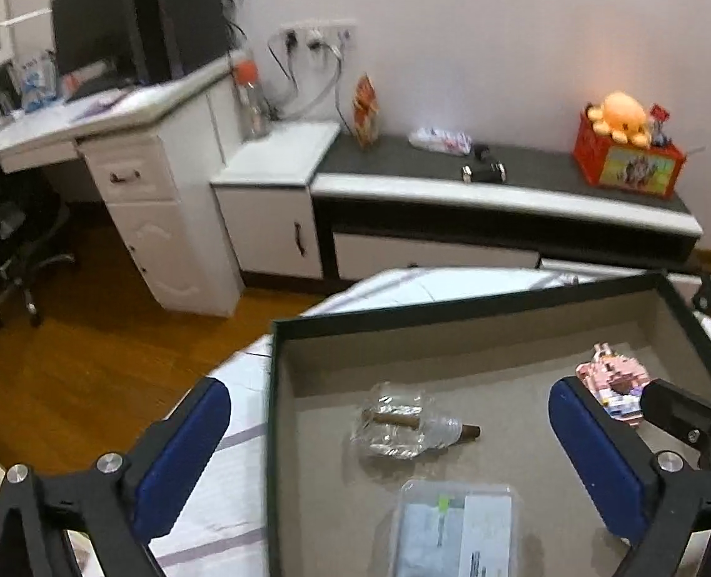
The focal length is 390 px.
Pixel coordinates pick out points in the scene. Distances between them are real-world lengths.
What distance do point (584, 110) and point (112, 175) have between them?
4.535 ft

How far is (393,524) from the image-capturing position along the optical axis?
167mm

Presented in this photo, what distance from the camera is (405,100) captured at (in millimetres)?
1093

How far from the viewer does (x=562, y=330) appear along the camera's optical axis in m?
0.234

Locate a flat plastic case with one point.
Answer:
(451,564)

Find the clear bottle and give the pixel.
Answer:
(405,423)

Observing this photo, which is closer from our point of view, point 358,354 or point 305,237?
point 358,354

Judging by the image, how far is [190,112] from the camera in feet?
2.793

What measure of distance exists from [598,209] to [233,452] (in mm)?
997

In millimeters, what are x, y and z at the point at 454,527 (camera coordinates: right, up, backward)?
(42, -109, -146)

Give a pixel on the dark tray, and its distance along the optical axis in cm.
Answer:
[458,310], 21.9 cm

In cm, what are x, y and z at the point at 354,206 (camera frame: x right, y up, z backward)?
(-0.5, 21.6, -100.5)

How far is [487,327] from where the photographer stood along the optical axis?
227 mm

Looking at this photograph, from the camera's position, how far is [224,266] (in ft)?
3.784

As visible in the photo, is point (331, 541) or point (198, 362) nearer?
point (331, 541)

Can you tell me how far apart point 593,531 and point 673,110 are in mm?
1369

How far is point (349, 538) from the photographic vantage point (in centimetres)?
17.2

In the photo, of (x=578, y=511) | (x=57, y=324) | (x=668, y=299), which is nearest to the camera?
(x=578, y=511)

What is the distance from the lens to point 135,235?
98.8cm

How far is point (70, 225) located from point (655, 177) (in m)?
2.624
